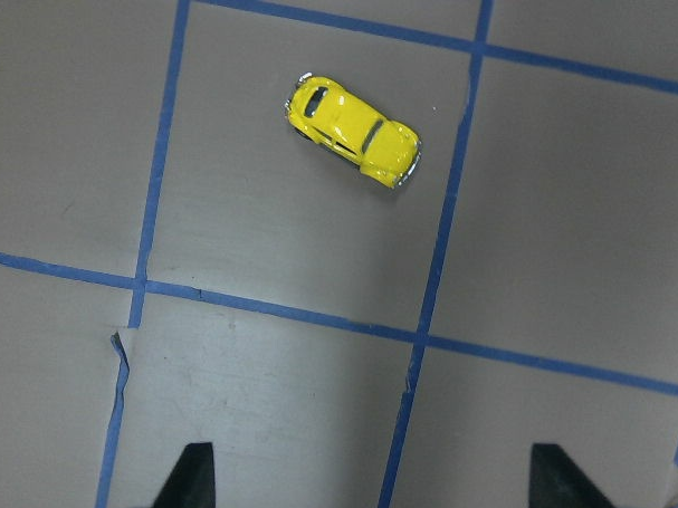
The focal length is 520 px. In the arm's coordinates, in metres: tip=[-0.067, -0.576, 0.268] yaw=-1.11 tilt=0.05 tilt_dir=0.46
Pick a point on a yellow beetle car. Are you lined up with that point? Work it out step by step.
Yellow beetle car: pixel (326, 114)
Spot straight below the gripper: (343, 318)
Error right in the picture ≈ -0.013 m
Error up in the picture ≈ 0.163 m
Picture right, in the arm's axes = (cos(yaw), sin(yaw)) = (cos(-1.11), sin(-1.11)) = (0.445, -0.896)
Picture up, in the arm's axes = (-sin(yaw), cos(yaw)) = (0.896, 0.445)
Move = error right × picture right + error up × picture up = -0.013 × (0.445, -0.896) + 0.163 × (0.896, 0.445) = (0.140, 0.084) m
Goal = tip + move = (-0.067, -0.576) + (0.140, 0.084) = (0.073, -0.492) m
Length of the move = √(0.140² + 0.084²) = 0.163 m
Lined up (within 0.02 m)? 0.163 ≥ 0.02, so no
